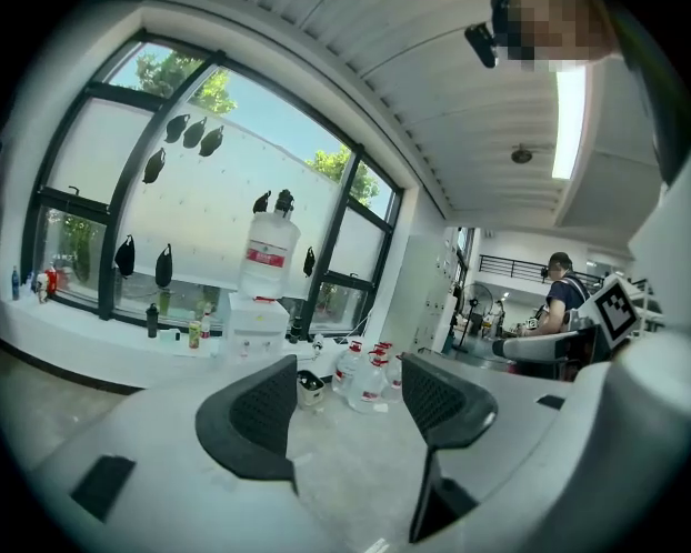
* **camera-to-point at [396, 310] distance:** 6.4 feet
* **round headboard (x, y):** no round headboard in this image
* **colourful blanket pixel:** colourful blanket not found
* **camera-to-dispenser distance:** 2.5 feet
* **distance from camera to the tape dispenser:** tape dispenser not visible
